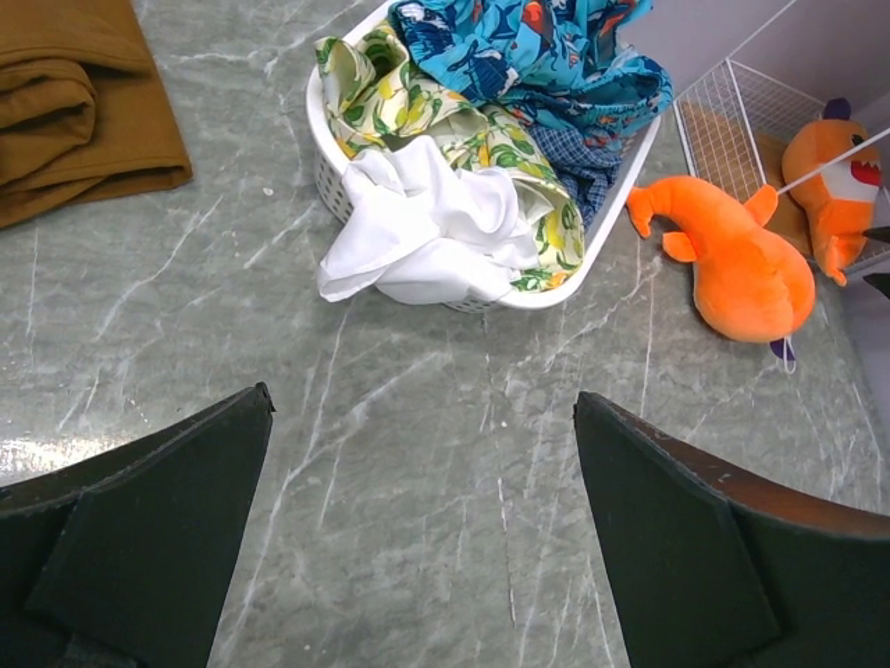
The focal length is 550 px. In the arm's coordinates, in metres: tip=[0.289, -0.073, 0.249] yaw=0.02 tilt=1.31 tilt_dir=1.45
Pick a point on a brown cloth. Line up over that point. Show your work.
Brown cloth: at (88, 124)
Where the gripper would land: (265, 492)
Offset right in the image ≈ -0.139 m
Offset up in the image ≈ 0.196 m
Image right, in the arm's axes = (cos(yaw), sin(yaw)) = (cos(0.02), sin(0.02)) = (1.000, 0.020)
Image up, in the arm's axes = (-sin(yaw), cos(yaw)) = (-0.020, 1.000)
Move = offset right × image right + offset up × image up = -0.139 × (1.000, 0.020) + 0.196 × (-0.020, 1.000) = (-0.143, 0.193) m
Target = tip + move = (0.289, -0.073) + (-0.143, 0.193) = (0.146, 0.120) m
Length of the move = √((-0.143)² + 0.193²) = 0.240 m
Lined up before the move (within 0.02 m)? 0.240 ≥ 0.02, so no
